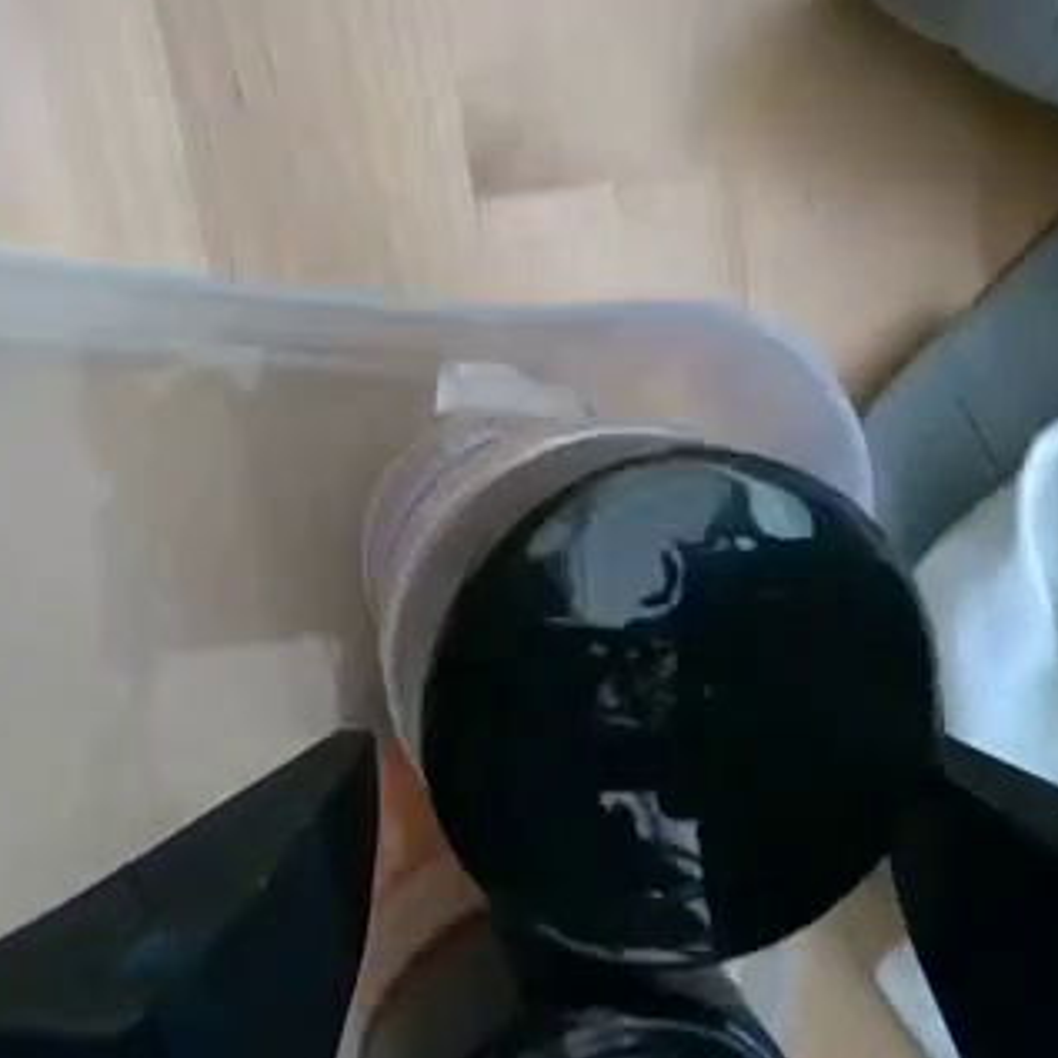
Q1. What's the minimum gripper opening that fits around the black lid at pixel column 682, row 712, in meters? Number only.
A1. 0.042

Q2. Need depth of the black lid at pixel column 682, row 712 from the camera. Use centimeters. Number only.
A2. 8.6

